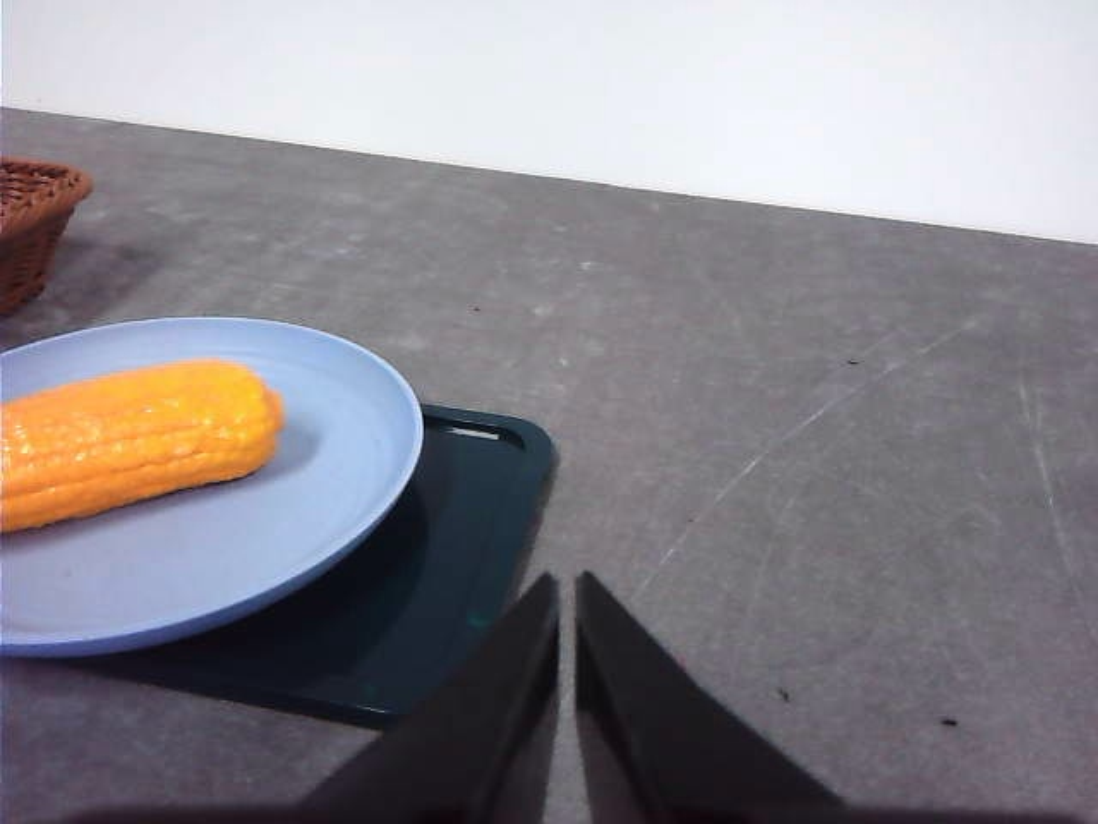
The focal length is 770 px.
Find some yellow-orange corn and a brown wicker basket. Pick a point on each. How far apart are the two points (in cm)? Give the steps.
Yellow-orange corn: at (96, 445), depth ≈ 26.9 cm
Brown wicker basket: at (40, 193), depth ≈ 41.1 cm
Gap in the image plane ≈ 17.2 cm
Depth gap = 41.1 - 26.9 = 14.2 cm
Total distance = √(gap in the image plane² + depth gap²) = √(17.2² + 14.2²) = 22.3 cm
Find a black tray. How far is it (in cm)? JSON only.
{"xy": [374, 634], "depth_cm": 25.8}
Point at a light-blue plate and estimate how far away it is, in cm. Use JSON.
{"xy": [158, 570], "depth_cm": 26.8}
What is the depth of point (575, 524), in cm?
31.8
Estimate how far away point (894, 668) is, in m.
0.268
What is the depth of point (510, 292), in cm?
50.2
